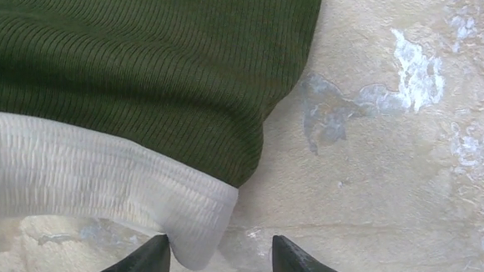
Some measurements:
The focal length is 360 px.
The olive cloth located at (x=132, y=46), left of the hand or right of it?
left
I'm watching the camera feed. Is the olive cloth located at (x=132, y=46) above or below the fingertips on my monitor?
above
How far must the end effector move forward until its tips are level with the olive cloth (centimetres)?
3.9
